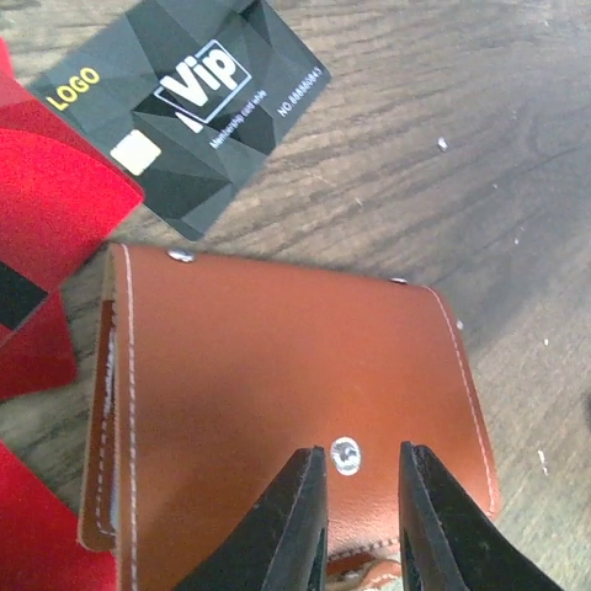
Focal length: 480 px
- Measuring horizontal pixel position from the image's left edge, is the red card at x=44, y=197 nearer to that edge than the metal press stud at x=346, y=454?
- yes
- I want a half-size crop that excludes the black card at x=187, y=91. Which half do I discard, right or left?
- left
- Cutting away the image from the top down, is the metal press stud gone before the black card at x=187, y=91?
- no
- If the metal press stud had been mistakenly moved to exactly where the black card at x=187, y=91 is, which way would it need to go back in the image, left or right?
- right
